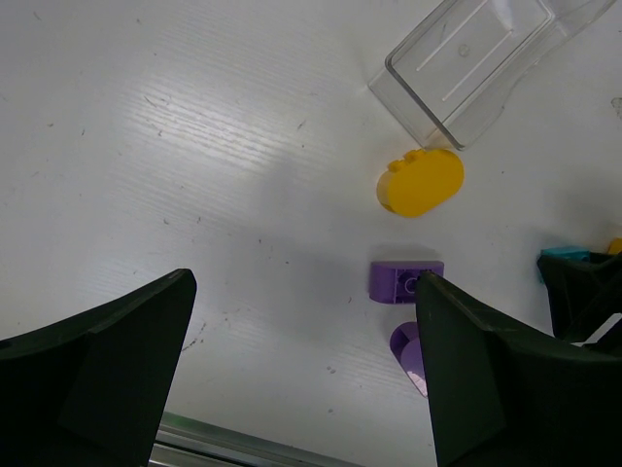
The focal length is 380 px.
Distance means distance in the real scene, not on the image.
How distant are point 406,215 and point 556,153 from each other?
0.154 meters

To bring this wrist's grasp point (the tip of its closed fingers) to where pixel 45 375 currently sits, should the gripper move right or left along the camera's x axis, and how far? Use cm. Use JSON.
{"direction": "left", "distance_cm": 4.4}

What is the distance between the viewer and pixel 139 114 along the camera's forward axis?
290 millimetres

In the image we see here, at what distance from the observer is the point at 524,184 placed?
32.8 cm

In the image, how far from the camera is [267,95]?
296 millimetres

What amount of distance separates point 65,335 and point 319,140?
251mm

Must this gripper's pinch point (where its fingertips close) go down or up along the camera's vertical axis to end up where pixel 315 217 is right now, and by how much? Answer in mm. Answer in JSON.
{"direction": "up", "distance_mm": 33}

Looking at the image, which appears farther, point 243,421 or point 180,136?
point 243,421

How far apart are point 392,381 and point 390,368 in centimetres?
1.4

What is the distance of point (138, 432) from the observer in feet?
0.349

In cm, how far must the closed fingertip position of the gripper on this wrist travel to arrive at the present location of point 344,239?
17.6

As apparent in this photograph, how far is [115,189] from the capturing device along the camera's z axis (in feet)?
0.975

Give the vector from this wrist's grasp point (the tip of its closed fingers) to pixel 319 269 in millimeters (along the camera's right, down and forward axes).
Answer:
(13, 10, 174)

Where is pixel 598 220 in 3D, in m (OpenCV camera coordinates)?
(0.259, -0.015, 0.340)

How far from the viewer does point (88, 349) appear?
0.277 feet

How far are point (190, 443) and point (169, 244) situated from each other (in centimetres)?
18.4

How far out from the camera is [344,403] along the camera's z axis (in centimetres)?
34.7

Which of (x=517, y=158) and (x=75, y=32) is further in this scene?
(x=517, y=158)

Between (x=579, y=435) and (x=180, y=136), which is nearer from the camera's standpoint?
(x=579, y=435)

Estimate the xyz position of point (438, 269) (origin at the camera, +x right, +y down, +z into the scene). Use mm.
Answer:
(107, 27, 319)

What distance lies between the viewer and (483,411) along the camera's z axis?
0.080 meters

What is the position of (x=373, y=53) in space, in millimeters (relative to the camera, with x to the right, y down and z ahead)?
(49, -145, 298)

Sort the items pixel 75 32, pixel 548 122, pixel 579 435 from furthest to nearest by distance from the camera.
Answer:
1. pixel 548 122
2. pixel 75 32
3. pixel 579 435

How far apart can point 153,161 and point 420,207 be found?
0.688 ft

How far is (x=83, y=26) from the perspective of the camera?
0.276 meters

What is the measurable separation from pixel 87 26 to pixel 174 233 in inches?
6.41

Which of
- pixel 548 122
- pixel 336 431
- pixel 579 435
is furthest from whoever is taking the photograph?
pixel 336 431
